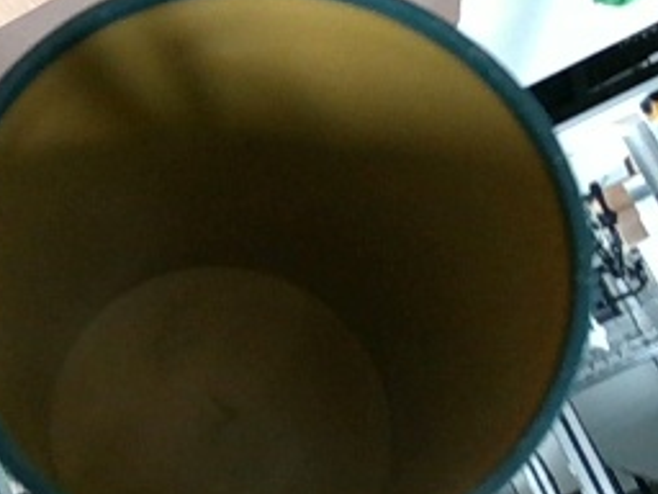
estimated depth of pixel (363, 266) = 0.17m.
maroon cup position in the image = Not in frame.
pixel (391, 63) depth estimate = 0.14m.
